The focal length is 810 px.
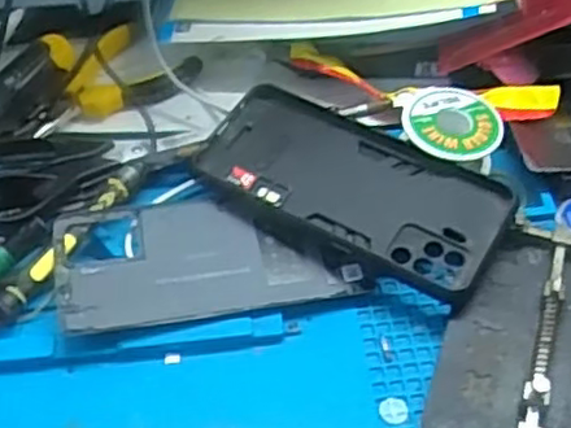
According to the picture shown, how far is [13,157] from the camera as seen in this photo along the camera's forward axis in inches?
17.92

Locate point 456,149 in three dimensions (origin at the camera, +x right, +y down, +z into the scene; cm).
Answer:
(9.1, -3.4, 43.3)

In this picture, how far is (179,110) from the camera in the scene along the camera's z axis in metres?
0.519

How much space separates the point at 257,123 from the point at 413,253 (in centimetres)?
11.9

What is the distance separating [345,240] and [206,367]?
0.305 ft

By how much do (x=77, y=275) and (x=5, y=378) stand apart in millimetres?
58

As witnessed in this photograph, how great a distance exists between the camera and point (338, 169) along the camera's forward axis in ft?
1.443

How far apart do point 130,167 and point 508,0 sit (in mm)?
237

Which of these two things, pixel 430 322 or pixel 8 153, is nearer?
pixel 430 322

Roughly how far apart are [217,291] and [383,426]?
10.4 cm

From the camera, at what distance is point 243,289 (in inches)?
15.95

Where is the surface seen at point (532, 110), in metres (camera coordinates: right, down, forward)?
(0.142, -0.059, 0.470)

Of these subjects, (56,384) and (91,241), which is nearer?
(56,384)

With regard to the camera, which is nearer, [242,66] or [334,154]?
[334,154]

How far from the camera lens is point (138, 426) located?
1.206 ft

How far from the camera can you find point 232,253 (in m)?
0.418

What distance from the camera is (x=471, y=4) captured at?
1.582 feet

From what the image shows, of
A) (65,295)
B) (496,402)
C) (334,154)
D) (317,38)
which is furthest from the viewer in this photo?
(317,38)

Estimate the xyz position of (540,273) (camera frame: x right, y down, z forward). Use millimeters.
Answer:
(126, 29, 403)

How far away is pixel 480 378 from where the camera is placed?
14.45 inches

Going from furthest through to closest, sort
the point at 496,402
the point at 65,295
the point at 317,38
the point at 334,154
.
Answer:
the point at 317,38 > the point at 334,154 > the point at 65,295 > the point at 496,402

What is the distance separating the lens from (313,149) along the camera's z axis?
447 mm

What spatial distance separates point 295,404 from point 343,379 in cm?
2.6
